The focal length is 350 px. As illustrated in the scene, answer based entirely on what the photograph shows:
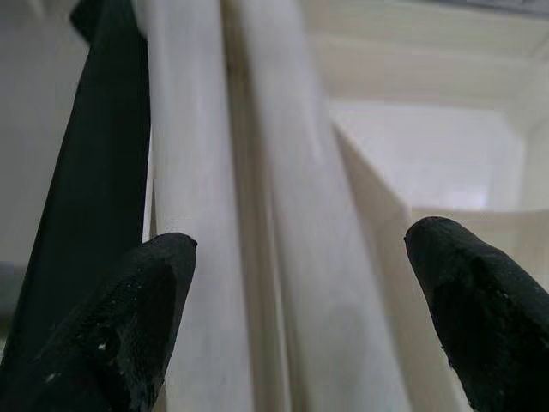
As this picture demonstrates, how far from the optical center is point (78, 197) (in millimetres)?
185

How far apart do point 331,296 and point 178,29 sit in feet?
0.404

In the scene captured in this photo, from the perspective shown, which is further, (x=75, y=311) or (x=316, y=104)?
(x=316, y=104)

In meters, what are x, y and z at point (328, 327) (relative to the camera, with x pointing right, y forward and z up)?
(0.017, 0.108, -0.038)

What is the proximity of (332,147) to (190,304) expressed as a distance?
0.255 feet

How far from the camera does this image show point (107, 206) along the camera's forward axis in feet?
0.607

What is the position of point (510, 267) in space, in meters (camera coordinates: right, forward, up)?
(0.047, 0.069, -0.013)

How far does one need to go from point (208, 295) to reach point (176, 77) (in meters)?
0.083

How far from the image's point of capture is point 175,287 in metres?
0.085

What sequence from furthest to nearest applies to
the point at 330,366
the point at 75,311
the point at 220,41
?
the point at 220,41 → the point at 330,366 → the point at 75,311

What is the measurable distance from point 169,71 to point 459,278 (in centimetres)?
12.1

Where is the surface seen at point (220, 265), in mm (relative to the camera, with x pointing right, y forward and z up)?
(-17, 112, -20)

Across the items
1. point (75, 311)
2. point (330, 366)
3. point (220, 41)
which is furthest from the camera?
point (220, 41)

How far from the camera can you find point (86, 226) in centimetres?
17.9

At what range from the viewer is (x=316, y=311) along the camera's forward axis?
0.111 m

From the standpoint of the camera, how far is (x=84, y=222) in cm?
18.0

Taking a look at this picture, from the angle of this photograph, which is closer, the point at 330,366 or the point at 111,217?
the point at 330,366

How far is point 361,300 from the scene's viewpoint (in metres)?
0.112

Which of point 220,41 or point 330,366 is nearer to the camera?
point 330,366

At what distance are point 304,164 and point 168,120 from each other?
0.053 m

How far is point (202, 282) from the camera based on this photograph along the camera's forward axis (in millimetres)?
108

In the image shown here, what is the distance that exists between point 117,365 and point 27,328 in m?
0.131

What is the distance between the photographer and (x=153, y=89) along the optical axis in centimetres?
13.4
